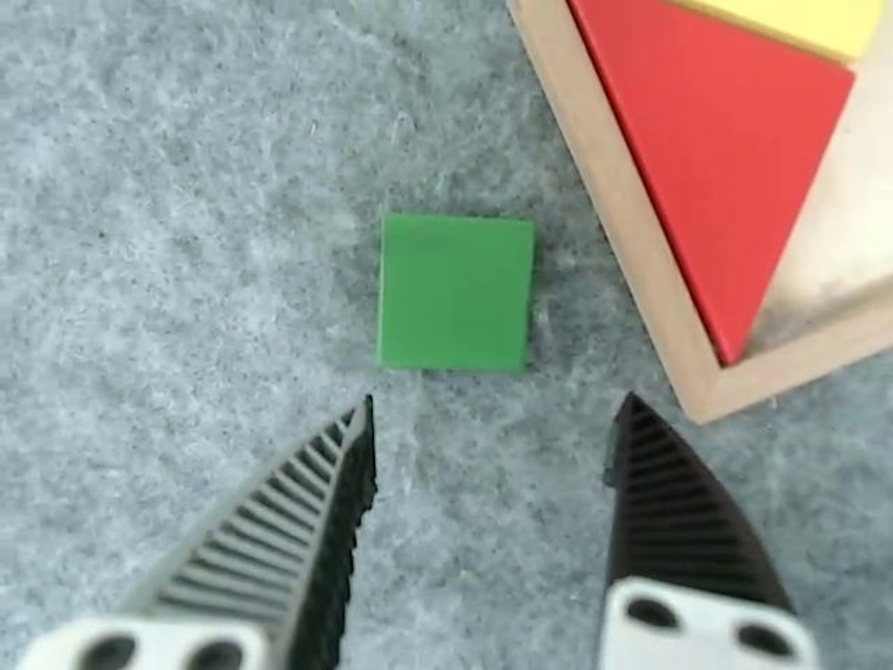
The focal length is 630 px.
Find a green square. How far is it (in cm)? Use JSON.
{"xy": [456, 292], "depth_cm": 13.5}
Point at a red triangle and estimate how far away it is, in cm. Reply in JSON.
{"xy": [712, 140], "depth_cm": 13.0}
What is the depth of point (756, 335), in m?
0.140
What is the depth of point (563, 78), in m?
0.131
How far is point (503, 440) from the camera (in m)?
0.148
